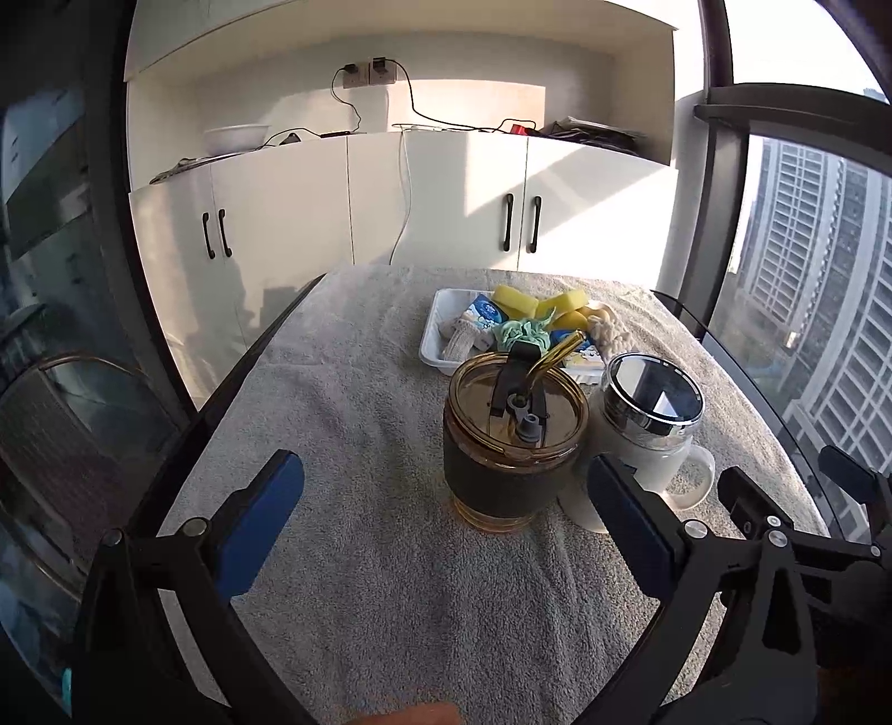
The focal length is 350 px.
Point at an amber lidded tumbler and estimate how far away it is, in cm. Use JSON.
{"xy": [516, 446], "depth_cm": 17.2}
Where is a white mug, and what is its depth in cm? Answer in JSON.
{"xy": [647, 430], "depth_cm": 17.3}
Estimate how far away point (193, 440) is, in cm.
29.2
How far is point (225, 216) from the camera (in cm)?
70.4
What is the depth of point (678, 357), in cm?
42.6
